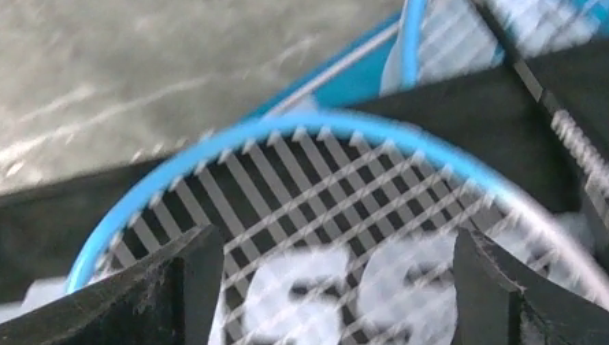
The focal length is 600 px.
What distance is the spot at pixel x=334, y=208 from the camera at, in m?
The depth is 0.214 m.
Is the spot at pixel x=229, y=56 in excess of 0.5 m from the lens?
nope
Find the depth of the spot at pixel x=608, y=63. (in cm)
Depth: 20.7 cm.
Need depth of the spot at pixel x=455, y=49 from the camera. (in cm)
Around 22.2 cm.
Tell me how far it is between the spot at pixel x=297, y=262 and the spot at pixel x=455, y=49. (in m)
Roughly 0.099 m in a straight line.
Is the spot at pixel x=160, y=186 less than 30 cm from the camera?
yep
